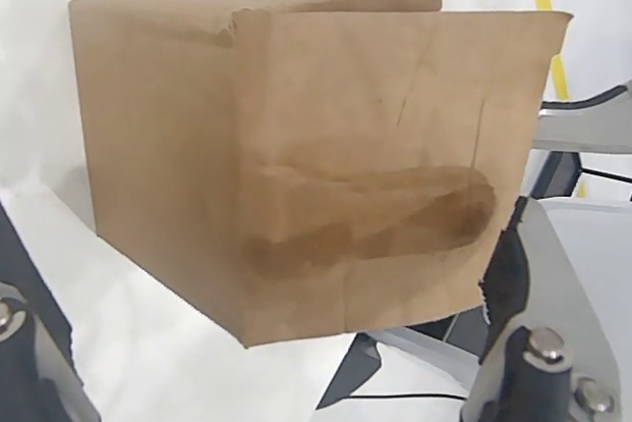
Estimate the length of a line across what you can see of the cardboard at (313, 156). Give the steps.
Actual size ≈ 12.9 cm
Edges: (90, 178), (532, 136)
Size in pixels = √((532 - 90)² + (178 - 136)²) = 444 px
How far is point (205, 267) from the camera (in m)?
0.119
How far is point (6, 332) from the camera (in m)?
0.072
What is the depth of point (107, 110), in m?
0.139
